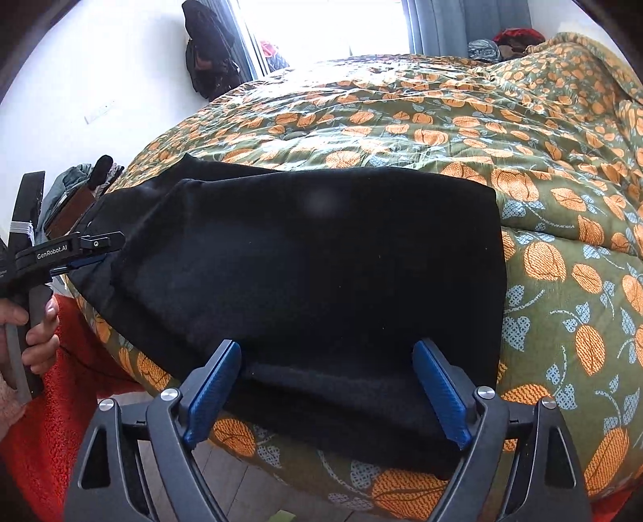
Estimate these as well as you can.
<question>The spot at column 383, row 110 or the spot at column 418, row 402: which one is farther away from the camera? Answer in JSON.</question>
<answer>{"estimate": "spot at column 383, row 110"}</answer>
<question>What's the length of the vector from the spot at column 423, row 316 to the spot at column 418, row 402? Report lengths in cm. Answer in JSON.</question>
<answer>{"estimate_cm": 3.9}</answer>
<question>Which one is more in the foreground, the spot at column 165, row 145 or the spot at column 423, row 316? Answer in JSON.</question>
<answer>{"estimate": "spot at column 423, row 316"}</answer>
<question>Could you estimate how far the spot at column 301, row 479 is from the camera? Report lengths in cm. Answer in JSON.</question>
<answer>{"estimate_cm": 8.8}</answer>
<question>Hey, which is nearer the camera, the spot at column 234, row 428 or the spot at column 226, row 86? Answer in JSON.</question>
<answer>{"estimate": "spot at column 234, row 428"}</answer>
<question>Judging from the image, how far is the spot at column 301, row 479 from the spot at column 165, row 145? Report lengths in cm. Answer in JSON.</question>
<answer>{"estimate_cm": 87.7}</answer>
